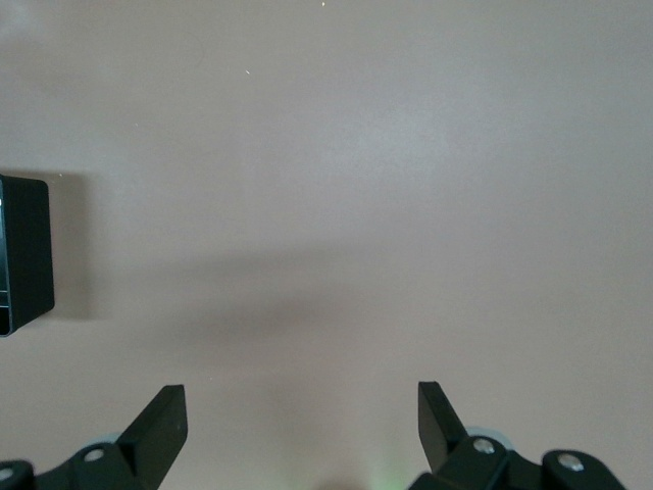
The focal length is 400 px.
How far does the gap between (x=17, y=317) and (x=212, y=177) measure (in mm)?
355

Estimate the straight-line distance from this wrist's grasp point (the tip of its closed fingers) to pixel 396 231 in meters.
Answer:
0.496

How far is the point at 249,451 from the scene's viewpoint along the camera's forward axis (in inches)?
27.92

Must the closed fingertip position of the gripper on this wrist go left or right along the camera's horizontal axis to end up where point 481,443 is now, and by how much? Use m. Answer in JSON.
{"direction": "right", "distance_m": 0.051}

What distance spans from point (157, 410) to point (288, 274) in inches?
20.26

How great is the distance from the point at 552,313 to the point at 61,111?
865 mm

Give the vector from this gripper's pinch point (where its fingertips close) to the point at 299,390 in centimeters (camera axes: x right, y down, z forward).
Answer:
(-4.1, 19.1, 52.3)

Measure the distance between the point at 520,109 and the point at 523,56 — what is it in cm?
7.7

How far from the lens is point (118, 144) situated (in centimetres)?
63.5

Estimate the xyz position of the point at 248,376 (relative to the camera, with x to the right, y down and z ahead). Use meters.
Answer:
(-0.141, 0.226, 0.687)

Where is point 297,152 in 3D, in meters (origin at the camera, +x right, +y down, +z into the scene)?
(-0.050, -0.149, 0.625)

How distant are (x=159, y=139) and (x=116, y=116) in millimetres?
77

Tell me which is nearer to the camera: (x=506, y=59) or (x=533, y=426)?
(x=506, y=59)

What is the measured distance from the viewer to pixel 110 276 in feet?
2.198

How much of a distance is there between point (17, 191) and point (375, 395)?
0.642m

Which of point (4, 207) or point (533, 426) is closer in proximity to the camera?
point (4, 207)

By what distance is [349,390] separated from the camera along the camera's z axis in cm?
68.2

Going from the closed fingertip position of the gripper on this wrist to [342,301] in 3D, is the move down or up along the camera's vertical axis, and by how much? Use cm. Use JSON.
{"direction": "down", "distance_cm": 3.2}

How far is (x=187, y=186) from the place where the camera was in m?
0.641

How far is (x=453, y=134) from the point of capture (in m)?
0.611

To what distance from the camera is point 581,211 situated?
2.035 ft

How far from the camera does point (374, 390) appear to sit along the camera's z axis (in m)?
0.680

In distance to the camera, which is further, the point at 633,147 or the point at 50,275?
the point at 50,275

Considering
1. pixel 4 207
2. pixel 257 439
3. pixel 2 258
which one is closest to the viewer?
pixel 4 207

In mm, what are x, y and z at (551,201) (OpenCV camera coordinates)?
(352, -71, 620)

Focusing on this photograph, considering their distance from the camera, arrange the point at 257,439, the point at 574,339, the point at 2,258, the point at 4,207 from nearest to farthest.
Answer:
the point at 4,207 < the point at 2,258 < the point at 574,339 < the point at 257,439

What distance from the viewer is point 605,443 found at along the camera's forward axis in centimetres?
67.7
